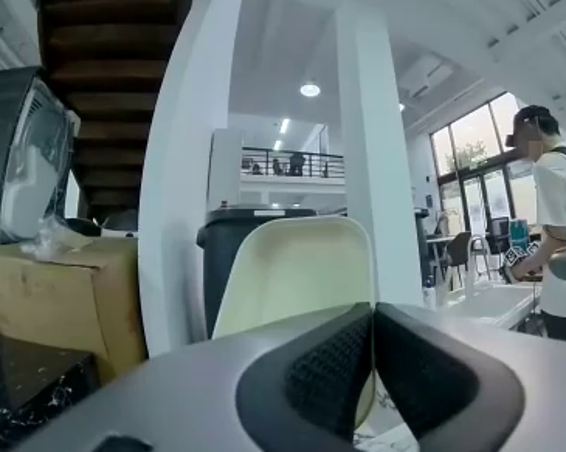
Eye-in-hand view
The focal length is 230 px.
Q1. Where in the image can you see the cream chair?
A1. (293,274)

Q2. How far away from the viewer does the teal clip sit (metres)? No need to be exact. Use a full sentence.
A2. I can't spot any teal clip.

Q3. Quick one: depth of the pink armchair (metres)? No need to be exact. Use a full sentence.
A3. I'd need a view that shows the pink armchair, and this one doesn't.

